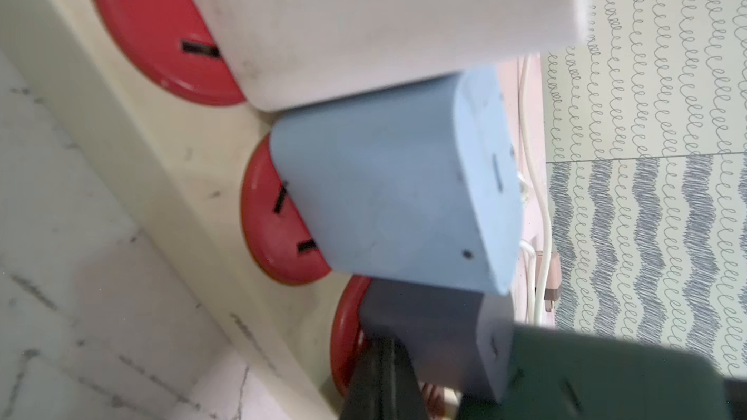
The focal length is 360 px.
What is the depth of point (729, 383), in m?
0.095
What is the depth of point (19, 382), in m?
0.065
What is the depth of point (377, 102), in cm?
6.4
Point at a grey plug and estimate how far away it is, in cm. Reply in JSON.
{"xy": [430, 337], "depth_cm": 8.6}
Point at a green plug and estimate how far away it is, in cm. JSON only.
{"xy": [594, 419], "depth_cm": 7.9}
